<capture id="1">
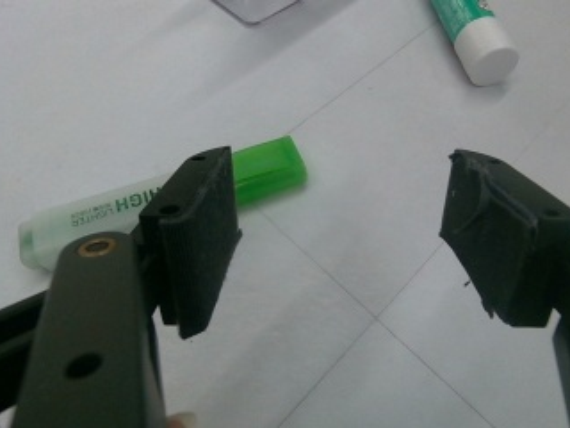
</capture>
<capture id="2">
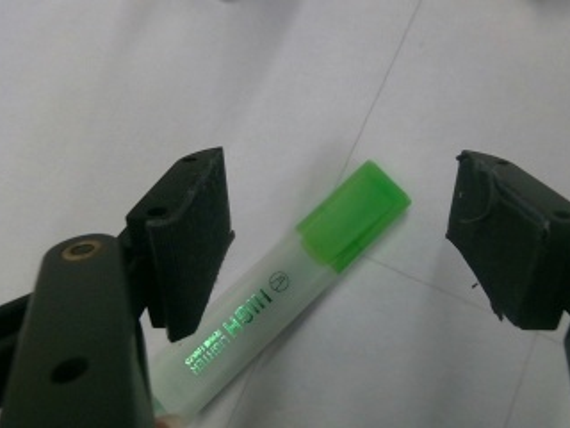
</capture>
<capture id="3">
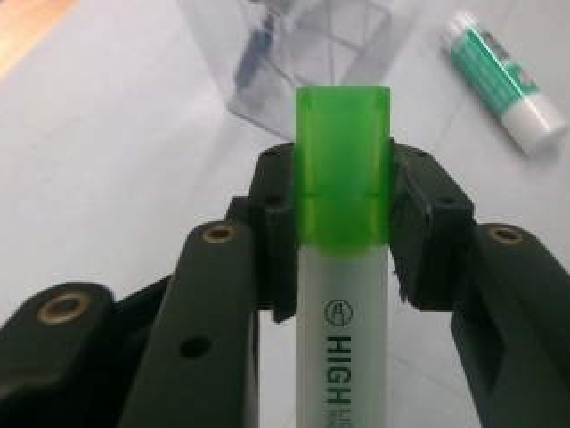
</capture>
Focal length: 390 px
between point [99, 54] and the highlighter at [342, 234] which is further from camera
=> Between the highlighter at [342, 234] and point [99, 54], the one that lies farther from the camera is point [99, 54].
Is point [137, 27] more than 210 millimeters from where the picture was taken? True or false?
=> true
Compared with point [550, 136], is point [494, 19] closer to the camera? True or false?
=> false
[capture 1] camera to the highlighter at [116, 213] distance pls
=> The camera sees the highlighter at [116, 213] at a depth of 164 millimeters.
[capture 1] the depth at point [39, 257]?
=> Point [39, 257] lies at roughly 159 millimeters from the camera.
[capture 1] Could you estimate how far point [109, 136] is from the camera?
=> The camera is separated from point [109, 136] by 204 millimeters.
